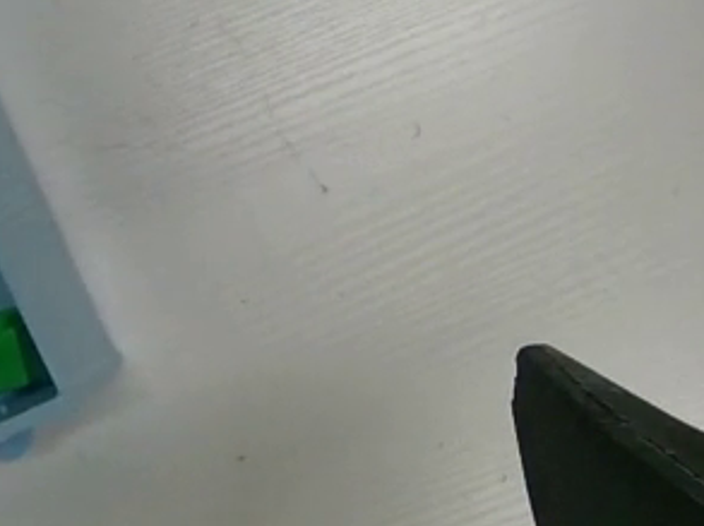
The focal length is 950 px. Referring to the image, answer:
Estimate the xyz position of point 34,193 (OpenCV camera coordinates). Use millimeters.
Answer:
(-110, -24, 320)

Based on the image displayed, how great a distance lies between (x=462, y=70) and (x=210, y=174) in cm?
9.4

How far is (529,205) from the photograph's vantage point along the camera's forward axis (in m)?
0.33

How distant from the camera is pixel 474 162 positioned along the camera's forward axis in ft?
1.09

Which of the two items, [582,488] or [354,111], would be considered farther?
[354,111]

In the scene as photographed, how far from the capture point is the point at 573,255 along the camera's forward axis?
0.34 metres

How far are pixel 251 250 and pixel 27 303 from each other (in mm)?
90

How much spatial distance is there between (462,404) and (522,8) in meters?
0.14

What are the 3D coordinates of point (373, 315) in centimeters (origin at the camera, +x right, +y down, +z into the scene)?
(0.7, 1.8, 33.5)

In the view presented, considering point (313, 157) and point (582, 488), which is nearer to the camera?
point (582, 488)

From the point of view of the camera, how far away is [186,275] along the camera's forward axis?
1.087ft

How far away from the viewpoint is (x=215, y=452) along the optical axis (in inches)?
13.23

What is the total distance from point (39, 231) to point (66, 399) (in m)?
0.07

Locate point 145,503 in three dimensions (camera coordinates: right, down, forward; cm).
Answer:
(-7.4, 8.6, 33.6)

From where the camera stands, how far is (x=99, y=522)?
1.104 ft

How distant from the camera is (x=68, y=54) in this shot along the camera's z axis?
1.065ft

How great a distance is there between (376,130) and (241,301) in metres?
0.08

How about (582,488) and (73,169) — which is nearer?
(582,488)

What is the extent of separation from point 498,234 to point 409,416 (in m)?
0.07

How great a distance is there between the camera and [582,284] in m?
0.34

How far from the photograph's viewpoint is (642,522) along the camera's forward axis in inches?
3.97
